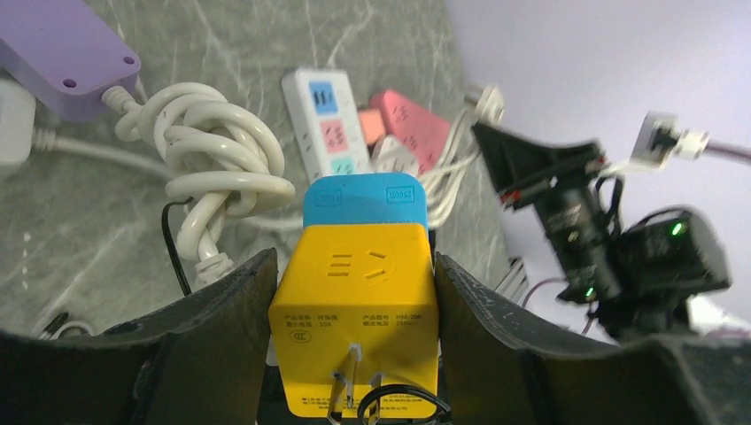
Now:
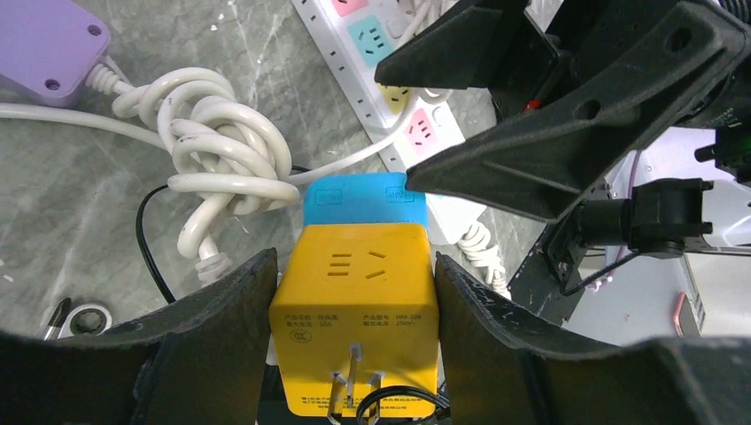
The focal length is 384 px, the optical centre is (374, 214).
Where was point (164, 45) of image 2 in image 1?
hidden
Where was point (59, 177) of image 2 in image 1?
[95, 215]
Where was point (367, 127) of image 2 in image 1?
hidden
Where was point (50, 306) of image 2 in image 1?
[45, 317]
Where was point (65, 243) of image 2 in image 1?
[79, 268]
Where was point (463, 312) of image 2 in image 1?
on the gripper
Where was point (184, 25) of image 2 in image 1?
hidden
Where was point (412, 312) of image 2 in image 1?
moved
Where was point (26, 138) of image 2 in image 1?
[83, 181]
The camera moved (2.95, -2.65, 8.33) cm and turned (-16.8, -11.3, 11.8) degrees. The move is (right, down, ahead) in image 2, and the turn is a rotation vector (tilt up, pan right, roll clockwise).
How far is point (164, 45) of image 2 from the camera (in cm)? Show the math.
In image 1: hidden, so can't triangulate
Estimated depth: about 24.3 cm
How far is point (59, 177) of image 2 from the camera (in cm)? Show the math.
In image 1: (95, 215)
Lens distortion: small
With the camera's turn undone = (95, 215) rotated by (16.8, 11.3, -11.8) degrees = (187, 152)
Disparity in x = 187 - 59 = 128 px
Pixels from centre = 187 - 374 = -187 px
Depth = (focal length * move right - pixels from centre * move ahead) / disparity = (384 * 2.95 - (-187) * 8.33) / 128 = (1132.8 - (-1557.71)) / 128 = 2690.51 / 128 = 21.0 cm
